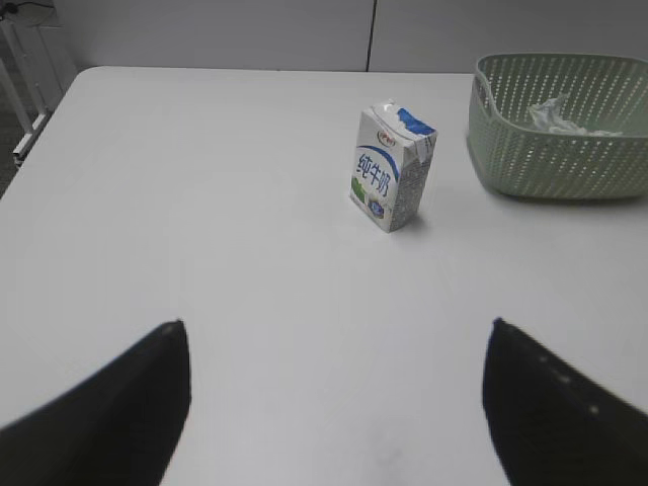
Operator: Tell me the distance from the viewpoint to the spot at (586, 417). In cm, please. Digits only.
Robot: 7.9
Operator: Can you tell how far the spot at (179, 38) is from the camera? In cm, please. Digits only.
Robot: 68.9
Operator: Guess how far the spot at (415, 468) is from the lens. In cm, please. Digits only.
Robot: 32.7
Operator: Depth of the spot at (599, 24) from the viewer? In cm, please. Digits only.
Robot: 71.8
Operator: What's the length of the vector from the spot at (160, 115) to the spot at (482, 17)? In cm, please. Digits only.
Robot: 45.7
